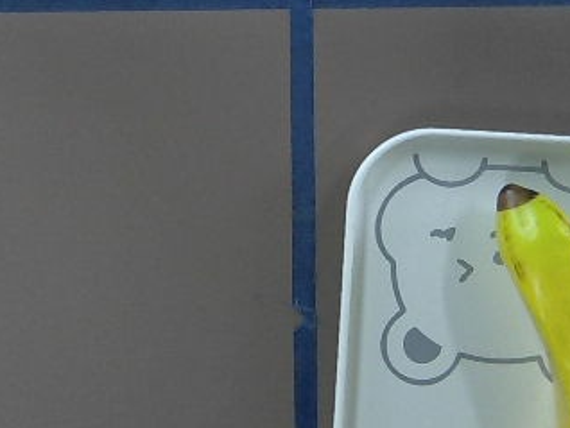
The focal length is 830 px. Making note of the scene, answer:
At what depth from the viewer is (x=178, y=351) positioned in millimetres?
361

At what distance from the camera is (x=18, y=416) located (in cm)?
35.8

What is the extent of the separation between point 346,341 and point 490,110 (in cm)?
11.5

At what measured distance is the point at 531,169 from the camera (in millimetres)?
364

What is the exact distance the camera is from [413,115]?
1.173ft

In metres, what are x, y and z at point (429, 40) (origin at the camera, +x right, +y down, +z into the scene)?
(0.061, -0.074, 0.354)

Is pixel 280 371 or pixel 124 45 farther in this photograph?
pixel 280 371

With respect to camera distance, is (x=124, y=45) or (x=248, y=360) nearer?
(x=124, y=45)

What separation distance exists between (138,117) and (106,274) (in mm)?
68

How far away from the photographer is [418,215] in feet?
1.186

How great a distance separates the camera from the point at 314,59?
35.0 cm

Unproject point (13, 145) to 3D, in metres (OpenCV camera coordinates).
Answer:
(-0.114, -0.028, 0.342)

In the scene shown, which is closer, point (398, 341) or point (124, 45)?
point (124, 45)

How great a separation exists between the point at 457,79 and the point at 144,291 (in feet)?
0.528

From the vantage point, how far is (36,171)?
34.5cm

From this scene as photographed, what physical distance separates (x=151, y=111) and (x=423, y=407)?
17.2cm

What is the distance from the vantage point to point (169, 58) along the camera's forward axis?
0.344 metres

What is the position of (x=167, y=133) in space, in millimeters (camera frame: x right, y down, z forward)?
(-49, -34, 348)

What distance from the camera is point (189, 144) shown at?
1.147ft

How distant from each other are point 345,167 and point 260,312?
0.235 ft

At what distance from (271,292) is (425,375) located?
0.246 feet
